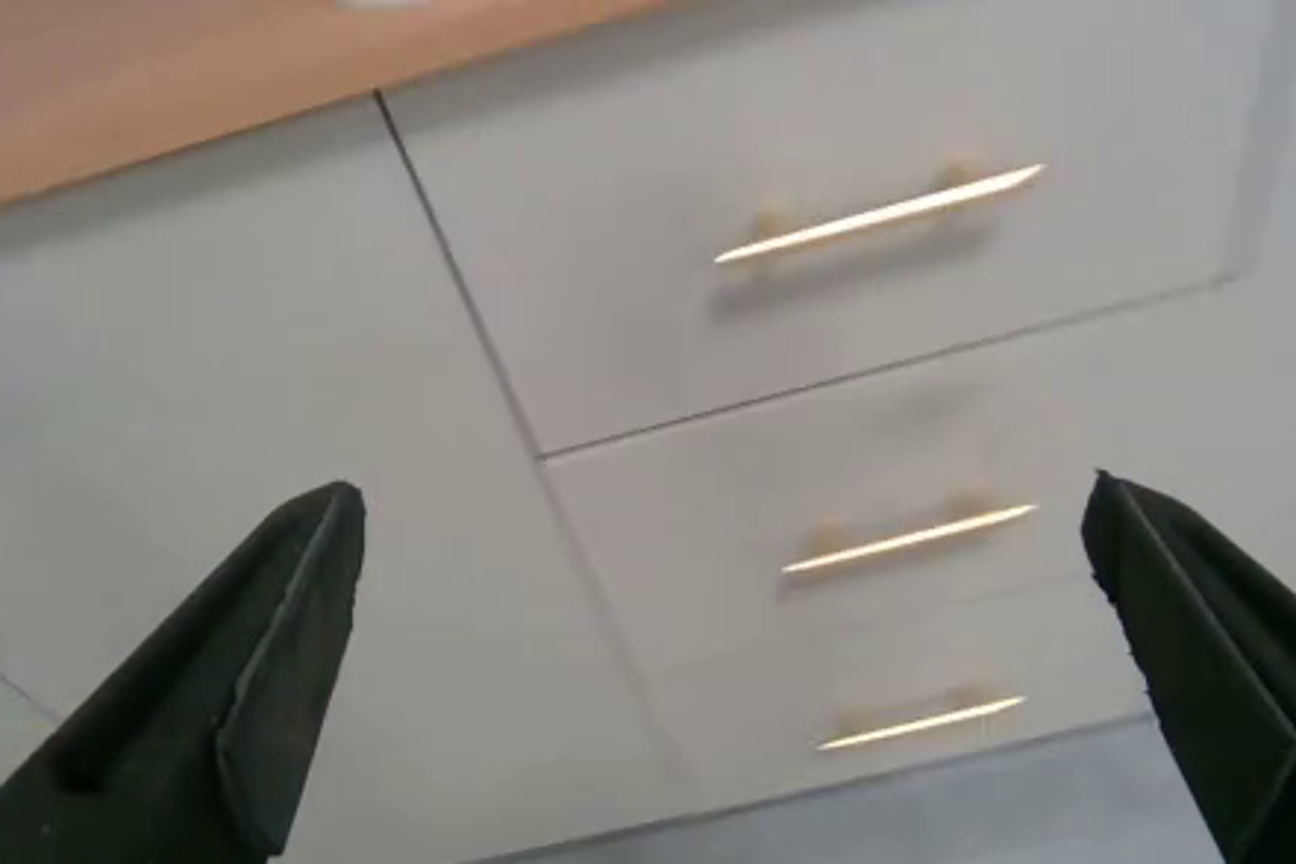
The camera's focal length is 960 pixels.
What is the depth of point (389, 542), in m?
0.571
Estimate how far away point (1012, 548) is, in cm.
65.3
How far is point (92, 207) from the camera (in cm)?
40.6
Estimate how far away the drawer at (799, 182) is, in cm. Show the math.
Actual size ≈ 37.7 cm
Opposite edges: (462, 270), (1259, 63)
Apparent size = √((1259 - 462)² + (270 - 63)²) = 823 px
Distance = focal length × actual size / apparent size = 960 × 37.7 / 823 = 44.0 cm
